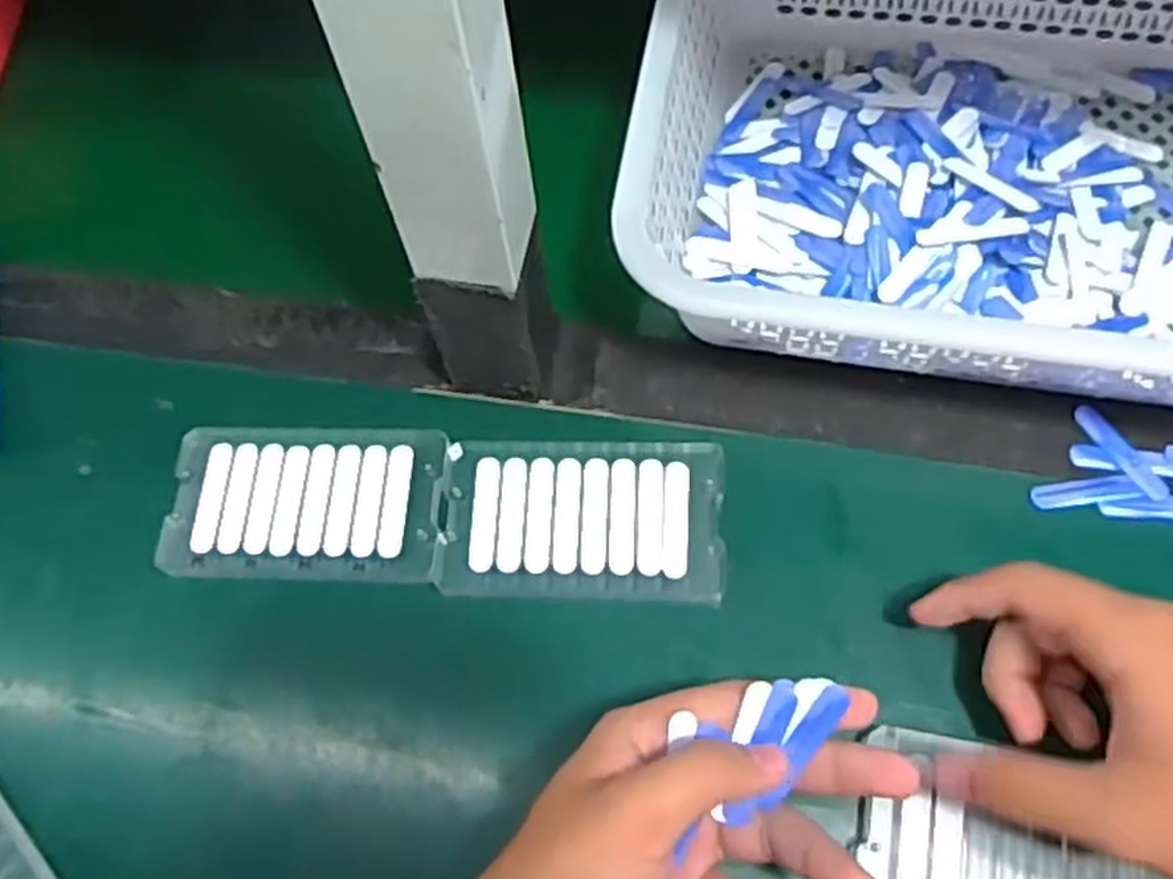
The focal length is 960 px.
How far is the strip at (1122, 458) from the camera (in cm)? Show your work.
Opposite edges: (1076, 408), (1167, 498)
Physical span ≈ 5.5 cm
Span in pixels = sqrt((1167 - 1076)^2 + (498 - 408)^2) = 128 px
Distance from the camera = focal length * physical span / span in pixels = 960 * 5.5 / 128 = 41.2 cm
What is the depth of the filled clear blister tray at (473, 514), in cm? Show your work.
Opposite edges: (172, 500), (718, 525)
Physical span ≈ 24.0 cm
Span in pixels = sqrt((718 - 172)^2 + (525 - 500)^2) = 547 px
Distance from the camera = focal length * physical span / span in pixels = 960 * 24.0 / 547 = 42.1 cm
